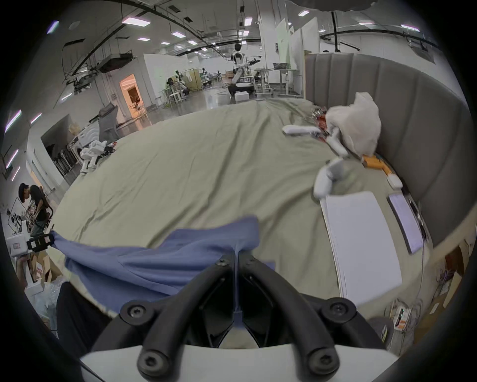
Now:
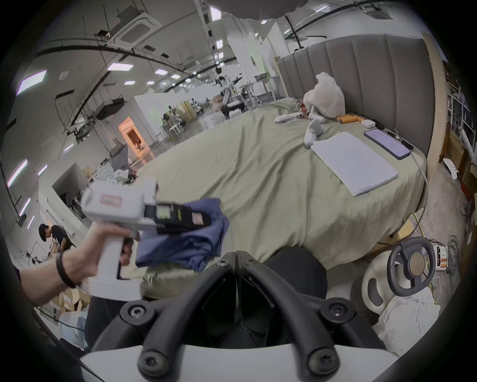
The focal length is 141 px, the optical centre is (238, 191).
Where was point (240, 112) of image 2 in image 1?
[247, 96]
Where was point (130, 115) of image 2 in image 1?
[134, 72]
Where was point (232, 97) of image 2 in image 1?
[243, 77]
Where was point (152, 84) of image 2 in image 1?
[166, 45]
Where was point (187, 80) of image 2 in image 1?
[203, 48]
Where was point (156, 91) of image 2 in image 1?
[168, 53]
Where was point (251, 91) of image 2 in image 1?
[265, 77]
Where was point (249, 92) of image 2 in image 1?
[263, 77]
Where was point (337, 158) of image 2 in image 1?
[347, 240]
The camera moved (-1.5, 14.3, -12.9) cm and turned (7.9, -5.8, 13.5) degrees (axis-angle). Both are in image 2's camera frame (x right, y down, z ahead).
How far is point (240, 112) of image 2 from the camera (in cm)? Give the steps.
Same point in image 1: (247, 96)
Lens distortion: too large to triangulate
Estimated depth ≈ 319.6 cm
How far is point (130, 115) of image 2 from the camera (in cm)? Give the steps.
Same point in image 1: (134, 72)
Lens distortion: too large to triangulate
Estimated depth ≈ 508.6 cm
